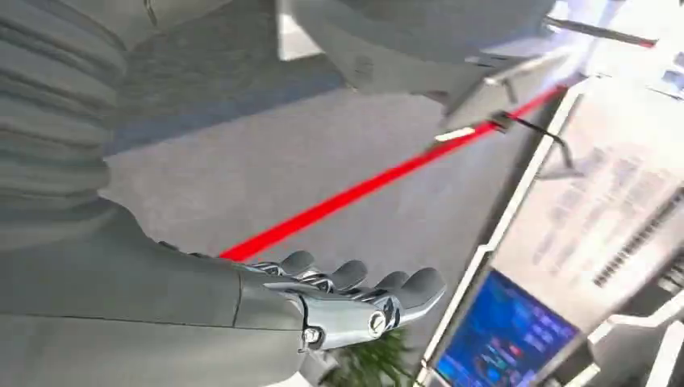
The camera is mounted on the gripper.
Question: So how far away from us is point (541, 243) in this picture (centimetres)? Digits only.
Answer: 606.5

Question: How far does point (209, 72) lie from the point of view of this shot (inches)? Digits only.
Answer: 56.2

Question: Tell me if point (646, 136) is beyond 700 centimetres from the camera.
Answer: no

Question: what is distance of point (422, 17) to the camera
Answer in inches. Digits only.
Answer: 85.0

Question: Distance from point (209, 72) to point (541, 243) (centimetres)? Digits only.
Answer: 628.7

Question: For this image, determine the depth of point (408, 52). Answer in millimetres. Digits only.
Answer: 1119

